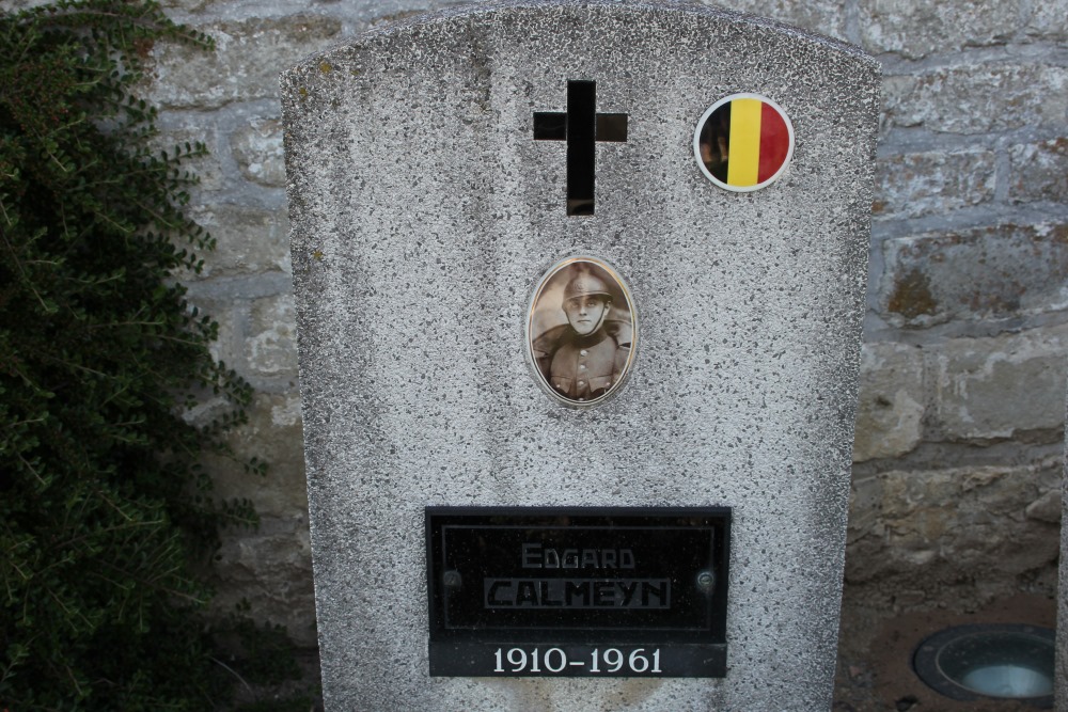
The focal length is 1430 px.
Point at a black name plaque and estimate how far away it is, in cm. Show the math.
Position in the image: (578, 590)
Edges: (428, 590), (725, 592)
Apparent span = sqrt((725 - 428)^2 + (592 - 590)^2) = 297 px
Real span ≈ 25.0 cm
Distance = focal length * real span / apparent span = 1430 * 25.0 / 297 = 120.4 cm
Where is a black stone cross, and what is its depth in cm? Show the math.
Position in the image: (580, 140)
Edges: (580, 81), (580, 214)
Apparent span = 214 - 81 = 133 px
Real span ≈ 10.1 cm
Distance = focal length * real span / apparent span = 1430 * 10.1 / 133 = 108.6 cm
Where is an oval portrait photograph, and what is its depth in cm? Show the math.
Position in the image: (581, 331)
Edges: (581, 257), (582, 405)
Apparent span = sqrt((582 - 581)^2 + (405 - 257)^2) = 148 px
Real span ≈ 11.6 cm
Distance = focal length * real span / apparent span = 1430 * 11.6 / 148 = 112.1 cm
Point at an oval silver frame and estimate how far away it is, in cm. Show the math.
Position in the image: (561, 321)
Edges: (570, 406), (584, 255)
Apparent span = sqrt((584 - 570)^2 + (406 - 255)^2) = 152 px
Real span ≈ 11.9 cm
Distance = focal length * real span / apparent span = 1430 * 11.9 / 152 = 112.0 cm
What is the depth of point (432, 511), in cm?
118.1
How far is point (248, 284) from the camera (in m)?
1.557
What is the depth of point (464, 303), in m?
1.129
